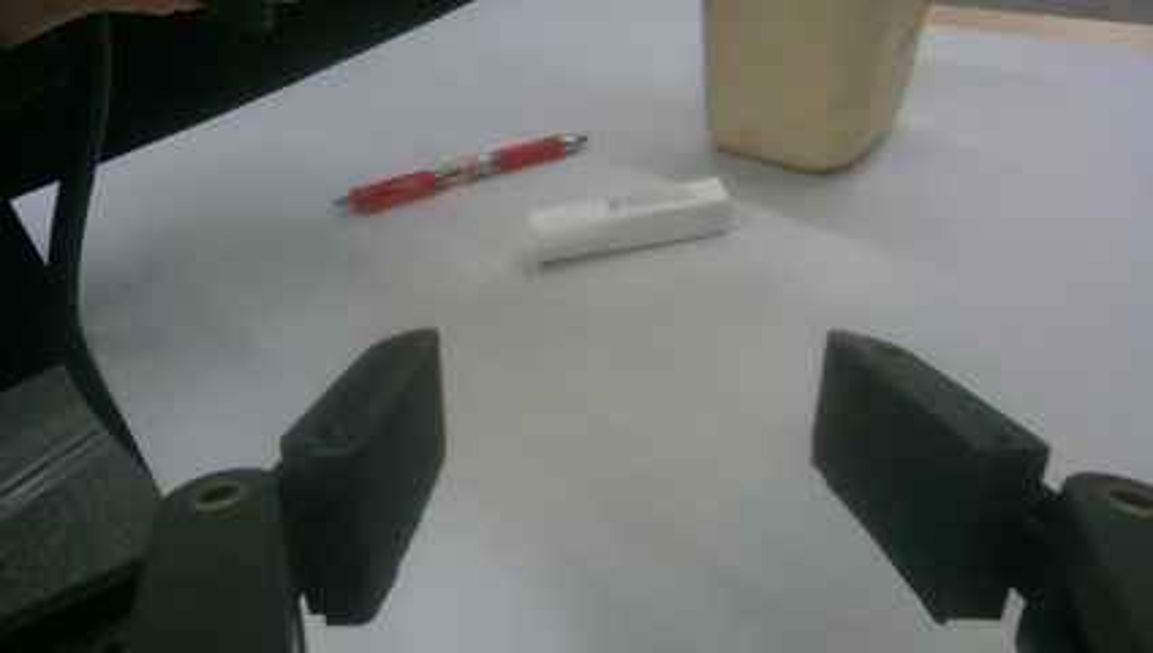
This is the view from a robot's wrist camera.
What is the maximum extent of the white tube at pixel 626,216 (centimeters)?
Estimated 8.7 cm.

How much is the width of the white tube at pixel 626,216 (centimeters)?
Approximately 2.3 cm.

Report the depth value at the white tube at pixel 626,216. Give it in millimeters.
It's roughly 258 mm from the lens.

